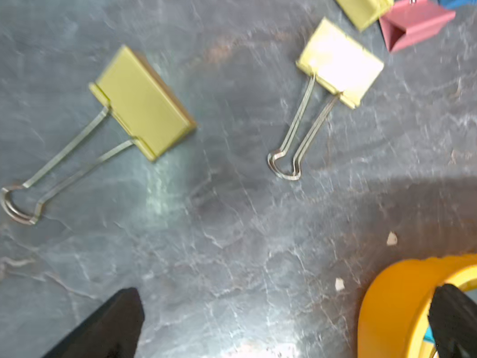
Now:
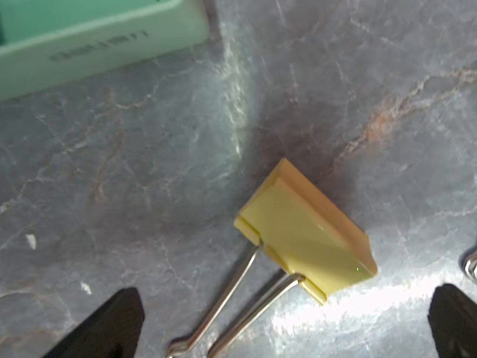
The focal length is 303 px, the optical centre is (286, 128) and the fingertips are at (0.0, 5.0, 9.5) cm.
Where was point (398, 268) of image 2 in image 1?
[219, 154]
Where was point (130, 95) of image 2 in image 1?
out of view
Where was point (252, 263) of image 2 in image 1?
[99, 125]
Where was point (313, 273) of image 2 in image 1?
[147, 134]
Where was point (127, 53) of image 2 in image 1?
out of view
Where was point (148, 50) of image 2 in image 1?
out of view
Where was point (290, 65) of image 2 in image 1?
out of view
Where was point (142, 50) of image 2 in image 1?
out of view
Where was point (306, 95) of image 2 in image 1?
[167, 19]
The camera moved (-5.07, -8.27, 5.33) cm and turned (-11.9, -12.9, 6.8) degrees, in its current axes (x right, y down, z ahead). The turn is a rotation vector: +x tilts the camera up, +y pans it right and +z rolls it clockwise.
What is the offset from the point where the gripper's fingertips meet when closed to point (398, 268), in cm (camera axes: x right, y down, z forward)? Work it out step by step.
Match in image 1: (219, 154)
Lens distortion: small
With the camera's turn undone = (219, 154) rotated by (11.9, 12.9, -6.8) degrees = (288, 94)
Shift in y = 94 − 268 = -174 px
Pixels from centre = 94 − 128 = -34 px
Depth = (focal length × move down − pixels from centre × move ahead) / shift = (303 × (-8.27) − (-34) × 5.33) / (-174) = (-2505.81 − (-181.22)) / (-174) = -2324.59 / (-174) = 13.4 cm
Right of the camera ≈ 5.0 cm
Down from the camera ≈ 5.8 cm
From the fingertips = (right, down, depth) − fingertips = (5.0, 5.8, 13.4) − (0.0, 5.0, 9.5) = (5.0, 0.8, 3.9) cm
Between the fingers? no
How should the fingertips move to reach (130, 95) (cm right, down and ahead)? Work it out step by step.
Match in image 1: out of view, so can't triangulate
Depth by eye ≈ 12.8 cm
Right of the camera = (x − centre x) × depth / focal length = (130 − 286) × 12.8 / 303 = -6.6 cm
Down from the camera = (y − centre y) × depth / focal length = (95 − 128) × 12.8 / 303 = -1.4 cm
From the fingertips = (right, down, depth) − fingertips = (-6.6, -1.4, 12.8) − (0.0, 5.0, 9.5) = (-6.6, -6.4, 3.3) cm
Between the fingers? no
